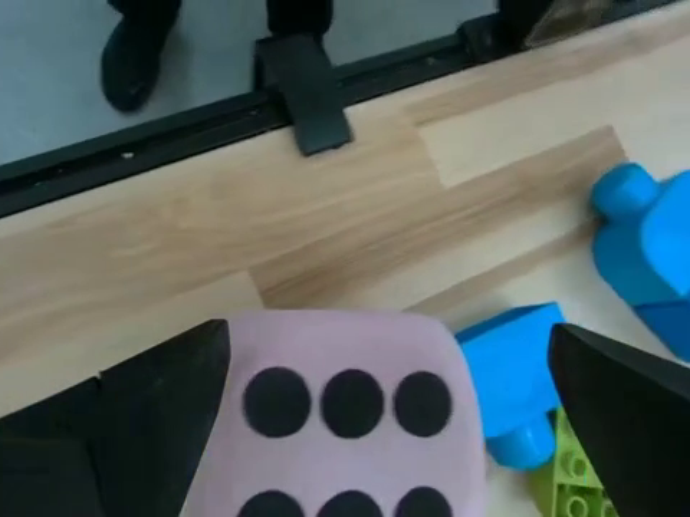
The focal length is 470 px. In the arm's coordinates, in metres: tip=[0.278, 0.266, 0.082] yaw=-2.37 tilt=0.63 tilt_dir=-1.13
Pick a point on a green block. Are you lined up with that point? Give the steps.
Green block: pixel (569, 494)
Spot straight below the gripper: (373, 343)
Offset right in the image ≈ 0.103 m
Offset up in the image ≈ -0.057 m
Image right, in the arm's axes = (cos(yaw), sin(yaw)) = (cos(-2.37), sin(-2.37)) = (-0.717, -0.697)
Image up, in the arm's axes = (-sin(yaw), cos(yaw)) = (0.697, -0.717)
Move = offset right * image right + offset up * image up = 0.103 * (-0.717, -0.697) + (-0.057) * (0.697, -0.717) = (-0.114, -0.031) m
Goal = tip + move = (0.278, 0.266) + (-0.114, -0.031) = (0.164, 0.235) m
Length of the move = sqrt((-0.114)^2 + (-0.031)^2) = 0.118 m
Lined up (within 0.02 m)? 0.118 >= 0.02, so no
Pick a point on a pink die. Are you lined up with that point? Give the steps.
Pink die: pixel (345, 435)
Spot straight below the gripper: (373, 343)
Offset right in the image ≈ -0.007 m
Offset up in the image ≈ -0.023 m
Image right, in the arm's axes = (cos(yaw), sin(yaw)) = (cos(-2.37), sin(-2.37)) = (-0.717, -0.697)
Image up, in the arm's axes = (-sin(yaw), cos(yaw)) = (0.697, -0.717)
Move = offset right * image right + offset up * image up = -0.007 * (-0.717, -0.697) + (-0.023) * (0.697, -0.717) = (-0.011, 0.021) m
Goal = tip + move = (0.278, 0.266) + (-0.011, 0.021) = (0.267, 0.287) m
Length of the move = sqrt((-0.011)^2 + 0.021^2) = 0.024 m
Lined up (within 0.02 m)? 0.024 >= 0.02, so no
